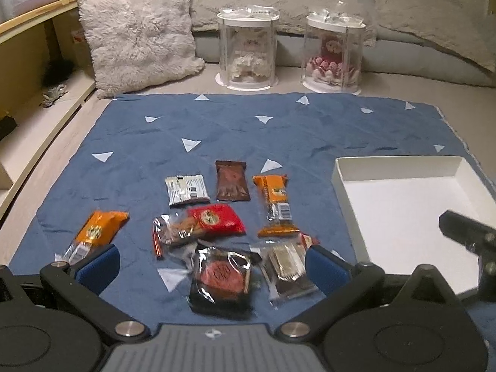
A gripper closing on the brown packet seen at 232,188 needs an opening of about 4.9 cm.
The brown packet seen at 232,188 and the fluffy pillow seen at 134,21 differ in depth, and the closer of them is the brown packet.
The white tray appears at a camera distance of 42.6 cm.
